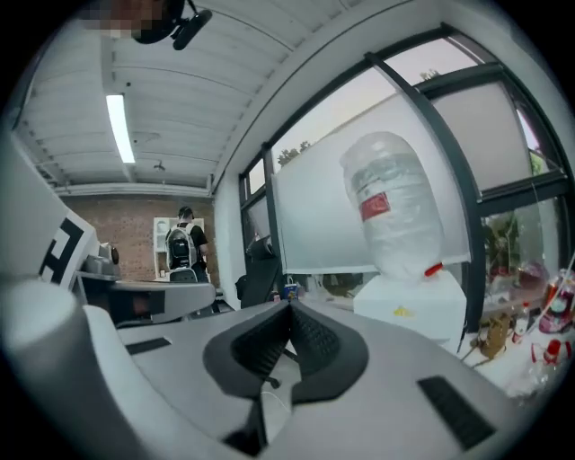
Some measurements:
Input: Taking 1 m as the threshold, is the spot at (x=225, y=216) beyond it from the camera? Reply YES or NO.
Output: YES.
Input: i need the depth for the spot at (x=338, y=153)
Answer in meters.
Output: 1.0 m.
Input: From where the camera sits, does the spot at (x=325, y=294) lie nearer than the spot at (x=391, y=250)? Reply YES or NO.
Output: NO.
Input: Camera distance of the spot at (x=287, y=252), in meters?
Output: 1.6 m.
